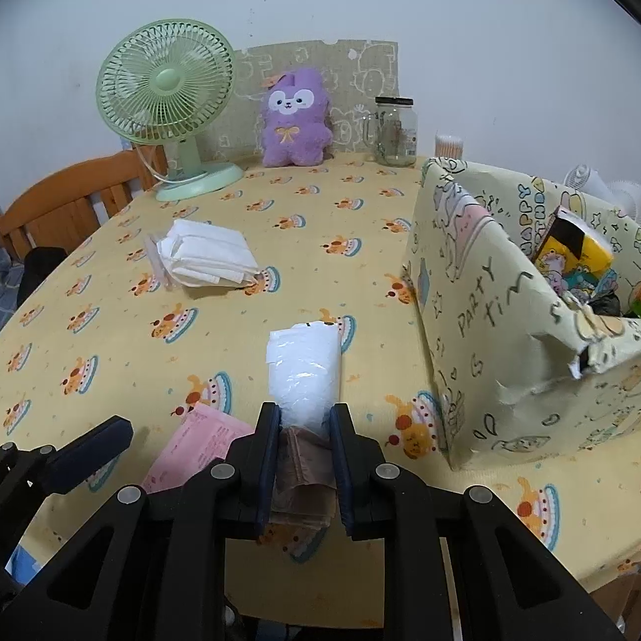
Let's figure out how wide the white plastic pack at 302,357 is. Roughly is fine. 31 mm.
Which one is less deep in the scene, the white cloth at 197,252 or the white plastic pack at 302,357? The white plastic pack.
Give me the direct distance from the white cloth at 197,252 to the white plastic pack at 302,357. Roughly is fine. 129 mm.
